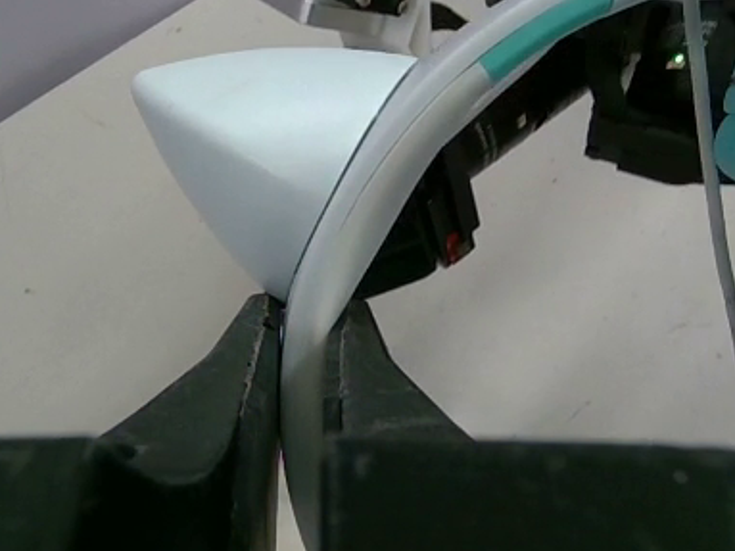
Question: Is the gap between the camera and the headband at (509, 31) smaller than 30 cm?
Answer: Yes

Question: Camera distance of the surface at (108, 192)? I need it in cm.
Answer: 65 cm

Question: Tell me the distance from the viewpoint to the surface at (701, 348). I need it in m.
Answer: 0.61 m

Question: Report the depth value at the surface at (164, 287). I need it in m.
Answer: 0.62 m

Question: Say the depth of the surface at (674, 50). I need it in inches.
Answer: 13 in

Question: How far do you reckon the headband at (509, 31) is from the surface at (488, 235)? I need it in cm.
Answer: 54 cm

